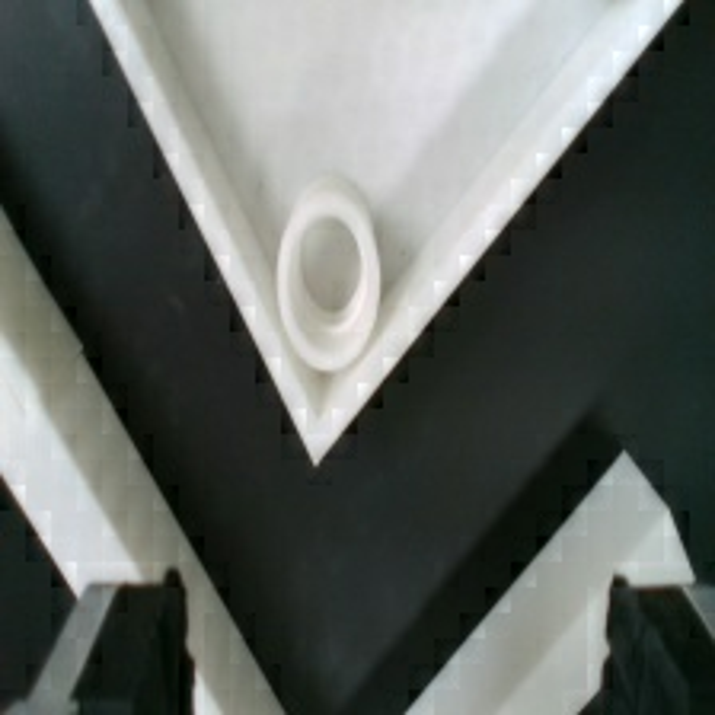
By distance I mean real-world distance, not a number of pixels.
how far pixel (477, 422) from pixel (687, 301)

Around 8.4 cm.

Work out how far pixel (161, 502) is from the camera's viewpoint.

Around 19.1 cm.

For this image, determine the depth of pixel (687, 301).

Around 19.3 cm.

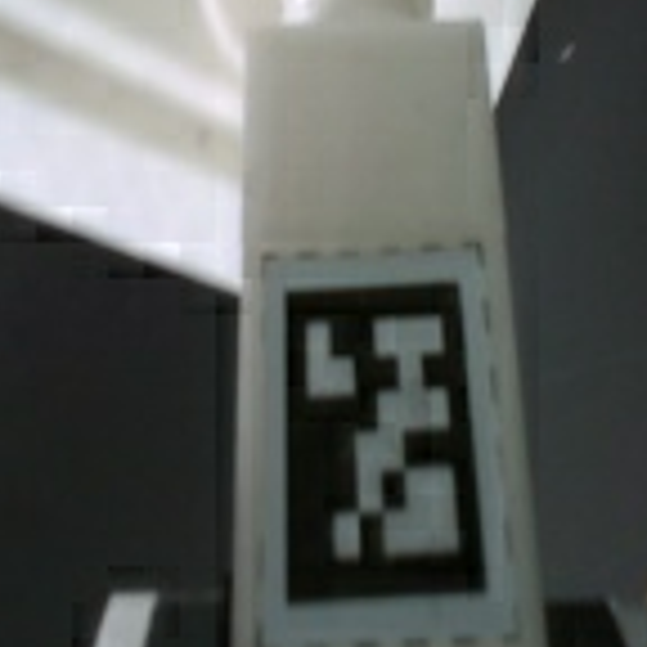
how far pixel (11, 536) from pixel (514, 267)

Around 19.7 cm.

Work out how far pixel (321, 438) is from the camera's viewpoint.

Around 7.3 cm.

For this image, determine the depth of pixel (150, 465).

Around 25.8 cm.

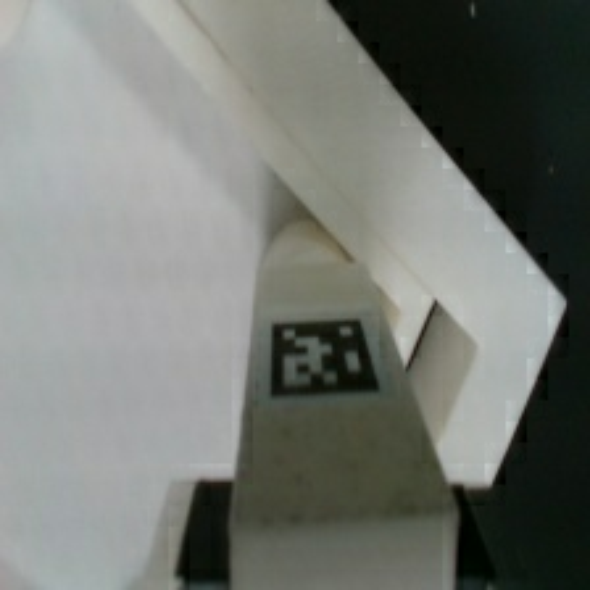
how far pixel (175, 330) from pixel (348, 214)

Around 6.6 cm.

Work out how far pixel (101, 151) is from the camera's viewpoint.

Around 13.2 cm.

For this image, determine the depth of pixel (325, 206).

Around 11.4 cm.

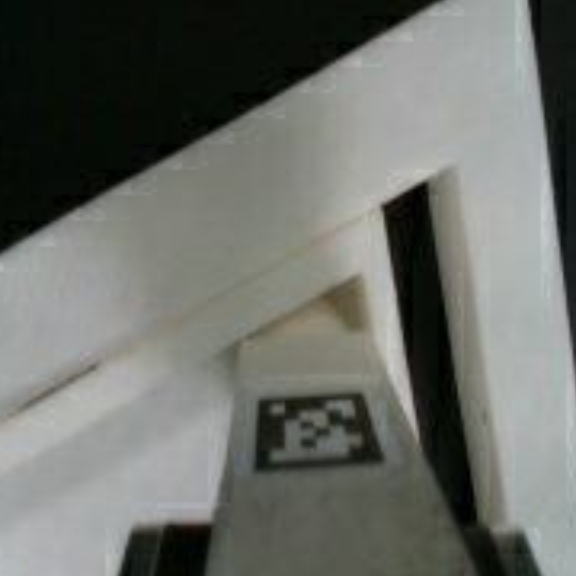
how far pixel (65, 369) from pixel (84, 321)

Around 0.8 cm.

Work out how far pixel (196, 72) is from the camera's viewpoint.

Around 13.7 cm.

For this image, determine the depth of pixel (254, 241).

Around 11.4 cm.

